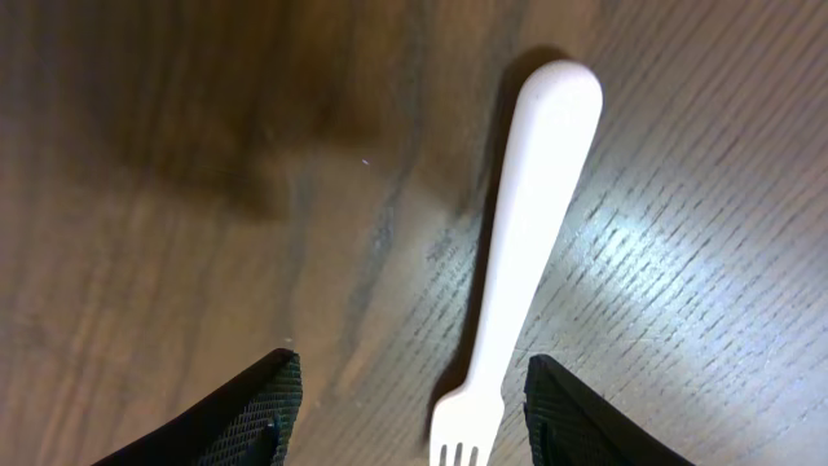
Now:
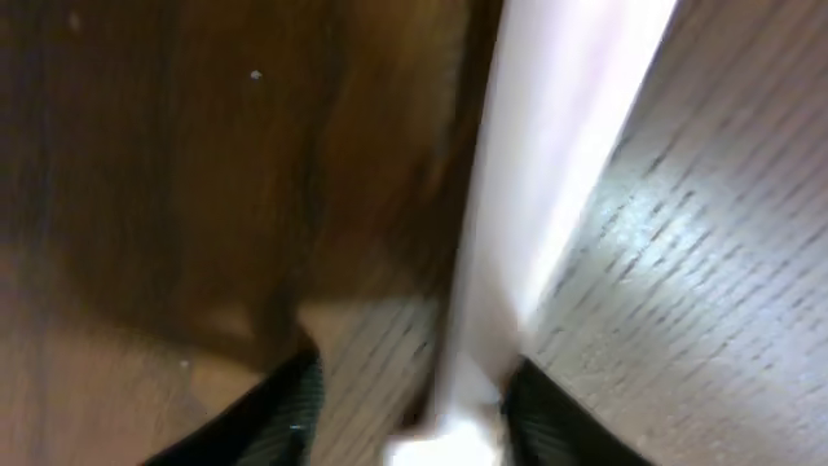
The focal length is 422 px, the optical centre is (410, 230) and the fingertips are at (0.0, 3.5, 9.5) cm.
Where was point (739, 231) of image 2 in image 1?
[647, 253]
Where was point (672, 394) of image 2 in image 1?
[615, 365]
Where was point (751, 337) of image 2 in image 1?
[662, 324]
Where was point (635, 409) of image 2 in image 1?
[592, 377]
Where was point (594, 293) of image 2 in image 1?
[560, 293]
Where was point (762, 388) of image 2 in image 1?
[675, 362]
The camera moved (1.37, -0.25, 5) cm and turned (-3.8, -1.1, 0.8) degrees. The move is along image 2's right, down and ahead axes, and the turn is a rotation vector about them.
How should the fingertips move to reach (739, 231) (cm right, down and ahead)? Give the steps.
Same point in image 1: (647, 253)
Lens distortion: small
With the camera's turn undone = (647, 253) rotated by (3.8, 1.1, -0.8) degrees = (658, 222)
Shift in x = 658 - 739 = -81 px
Pixels from centre = 658 - 410 = 248 px
Depth = (focal length × move right - pixels from centre × move ahead) / shift = (422 × 1.37 - 248 × 5) / (-81) = (578.14 - 1240) / (-81) = -661.86 / (-81) = 8.2 cm
Right of the camera = (x - centre x) × depth / focal length = (739 - 410) × 8.2 / 422 = 6.4 cm
Down from the camera = (y - centre y) × depth / focal length = (231 - 230) × 8.2 / 422 = 0.0 cm
Offset = (right, down, depth) - fingertips = (6.4, 0.0, 8.2) - (0.0, 3.5, 9.5) = (6.4, -3.5, -1.3) cm
Between the fingers? no
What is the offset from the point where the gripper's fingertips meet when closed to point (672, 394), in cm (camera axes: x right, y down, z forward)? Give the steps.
Same point in image 1: (615, 365)
Lens distortion: small
With the camera's turn undone = (615, 365) rotated by (3.8, 1.1, -0.8) degrees = (623, 333)
Shift in y = 333 - 394 = -61 px
Pixels from centre = 333 - 230 = 103 px
Depth = (focal length × move down - pixels from centre × move ahead) / shift = (422 × (-0.25) - 103 × 5) / (-61) = (-105.5 - 515) / (-61) = -620.5 / (-61) = 10.2 cm
Right of the camera = (x - centre x) × depth / focal length = (672 - 410) × 10.2 / 422 = 6.3 cm
Down from the camera = (y - centre y) × depth / focal length = (394 - 230) × 10.2 / 422 = 4.0 cm
Offset = (right, down, depth) - fingertips = (6.3, 4.0, 10.2) - (0.0, 3.5, 9.5) = (6.3, 0.5, 0.7) cm
Between the fingers? no
